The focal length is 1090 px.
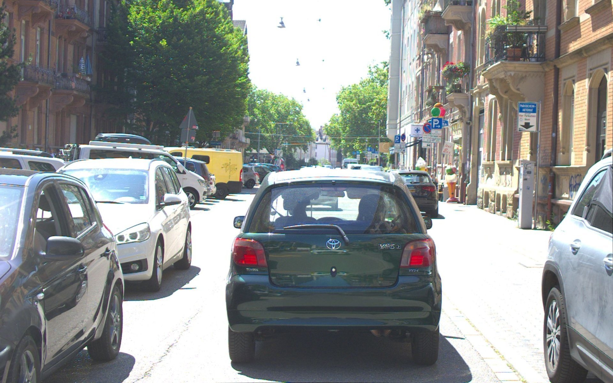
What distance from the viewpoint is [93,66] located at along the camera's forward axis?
5728cm

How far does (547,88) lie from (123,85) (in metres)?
38.4

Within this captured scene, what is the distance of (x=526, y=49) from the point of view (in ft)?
93.7

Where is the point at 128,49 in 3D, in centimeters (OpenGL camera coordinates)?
(-1011, 786, -6278)

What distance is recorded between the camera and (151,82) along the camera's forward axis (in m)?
65.4

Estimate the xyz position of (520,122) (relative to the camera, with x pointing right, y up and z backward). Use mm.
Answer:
(6704, 1998, -33909)

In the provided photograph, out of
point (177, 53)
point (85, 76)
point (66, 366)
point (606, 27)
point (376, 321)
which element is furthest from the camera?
point (177, 53)

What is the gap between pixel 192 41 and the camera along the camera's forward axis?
6086cm

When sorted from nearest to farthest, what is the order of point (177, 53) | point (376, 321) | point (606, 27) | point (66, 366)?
point (66, 366) < point (376, 321) < point (606, 27) < point (177, 53)

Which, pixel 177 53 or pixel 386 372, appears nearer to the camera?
pixel 386 372

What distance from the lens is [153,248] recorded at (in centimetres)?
1294

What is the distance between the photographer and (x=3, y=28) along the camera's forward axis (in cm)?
3566

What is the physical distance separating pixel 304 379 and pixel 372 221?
1.52 meters

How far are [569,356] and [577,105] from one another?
19966 millimetres

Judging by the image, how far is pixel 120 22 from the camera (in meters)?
64.7

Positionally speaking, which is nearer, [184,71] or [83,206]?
[83,206]

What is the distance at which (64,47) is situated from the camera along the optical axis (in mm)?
55840

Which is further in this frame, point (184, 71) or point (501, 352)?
point (184, 71)

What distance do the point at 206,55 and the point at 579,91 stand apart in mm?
37169

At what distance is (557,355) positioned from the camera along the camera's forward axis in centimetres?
789

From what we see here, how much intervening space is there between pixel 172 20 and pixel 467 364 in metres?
54.4

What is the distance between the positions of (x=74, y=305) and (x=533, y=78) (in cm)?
2309

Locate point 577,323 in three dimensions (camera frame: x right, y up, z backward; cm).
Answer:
(187, -92, -748)
